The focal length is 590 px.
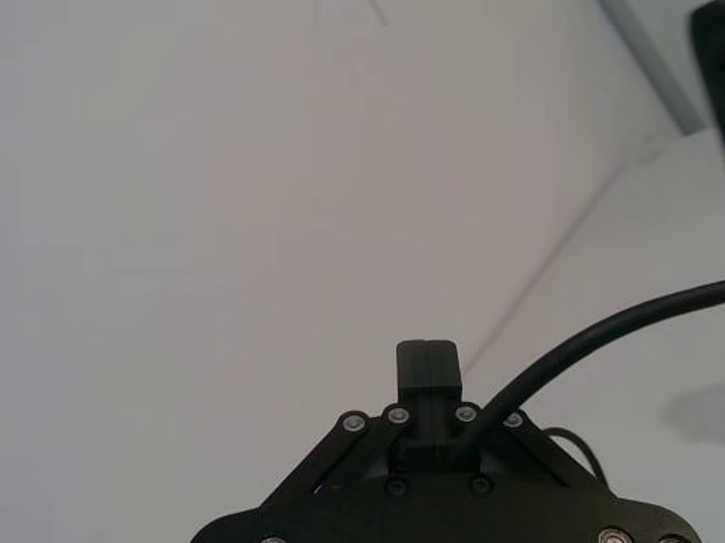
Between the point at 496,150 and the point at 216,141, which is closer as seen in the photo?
the point at 216,141

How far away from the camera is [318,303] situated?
53.3cm

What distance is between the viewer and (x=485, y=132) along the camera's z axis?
2.182 ft

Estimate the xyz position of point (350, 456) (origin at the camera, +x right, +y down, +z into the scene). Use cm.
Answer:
(-0.3, 4.5, 14.3)

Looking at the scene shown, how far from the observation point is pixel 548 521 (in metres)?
0.11

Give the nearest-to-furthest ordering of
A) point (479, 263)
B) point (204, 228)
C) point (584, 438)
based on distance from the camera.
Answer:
1. point (584, 438)
2. point (204, 228)
3. point (479, 263)

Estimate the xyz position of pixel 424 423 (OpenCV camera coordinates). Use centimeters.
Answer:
(1.6, 3.9, 14.9)

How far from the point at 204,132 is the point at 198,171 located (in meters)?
0.03

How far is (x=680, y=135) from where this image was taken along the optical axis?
2.875 ft

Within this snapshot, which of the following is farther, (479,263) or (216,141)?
(479,263)

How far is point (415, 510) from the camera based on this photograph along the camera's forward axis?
112mm

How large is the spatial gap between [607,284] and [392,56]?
31.7cm

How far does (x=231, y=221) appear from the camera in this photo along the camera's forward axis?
19.74 inches

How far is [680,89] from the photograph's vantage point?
2.704 ft

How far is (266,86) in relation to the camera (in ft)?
1.74

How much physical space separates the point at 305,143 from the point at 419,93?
15.1 cm

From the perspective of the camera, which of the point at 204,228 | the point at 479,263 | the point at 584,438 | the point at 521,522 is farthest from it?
the point at 479,263

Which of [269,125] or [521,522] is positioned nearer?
[521,522]

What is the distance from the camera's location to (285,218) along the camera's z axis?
0.53 metres

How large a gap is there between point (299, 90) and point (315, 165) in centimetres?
6.9

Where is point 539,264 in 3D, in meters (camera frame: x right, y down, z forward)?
(0.212, -0.008, 0.692)

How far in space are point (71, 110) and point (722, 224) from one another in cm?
56.9

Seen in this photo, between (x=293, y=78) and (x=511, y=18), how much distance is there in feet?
1.02
